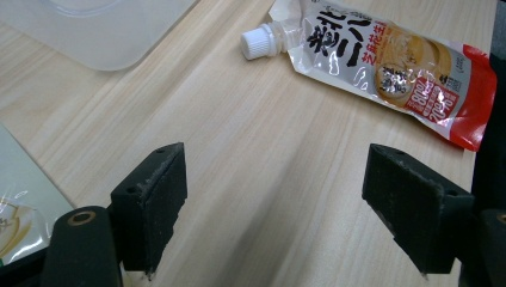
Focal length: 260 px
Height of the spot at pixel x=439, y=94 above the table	16 mm
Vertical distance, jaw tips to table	35 mm
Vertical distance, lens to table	140 mm
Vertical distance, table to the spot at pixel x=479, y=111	16 mm
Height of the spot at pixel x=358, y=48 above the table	19 mm
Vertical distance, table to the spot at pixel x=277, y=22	16 mm
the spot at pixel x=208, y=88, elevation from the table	0 mm
